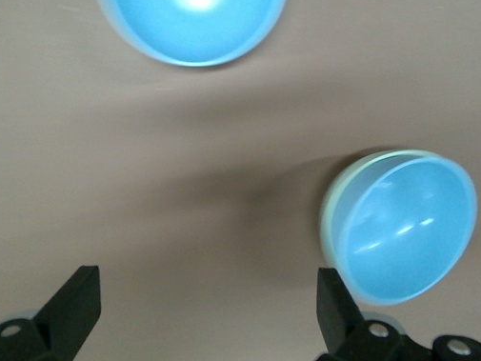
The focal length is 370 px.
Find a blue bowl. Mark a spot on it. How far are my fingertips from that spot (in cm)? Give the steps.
Where the fingertips would meet: pixel (210, 276), depth ~ 16.4 cm
Blue bowl: pixel (398, 212), depth ~ 35.5 cm
Forward = object depth - fingertip depth = 35.5 - 16.4 = 19.1 cm
Right of the fingertips ~ 17.0 cm
Down from the fingertips ~ 1.2 cm
Straight-line distance = sqrt(forward**2 + right**2 + down**2) = sqrt(19.1**2 + 17.0**2 + 1.2**2) = 25.6 cm
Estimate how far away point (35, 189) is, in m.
0.336
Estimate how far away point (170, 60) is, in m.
0.284
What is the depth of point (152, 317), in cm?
37.4
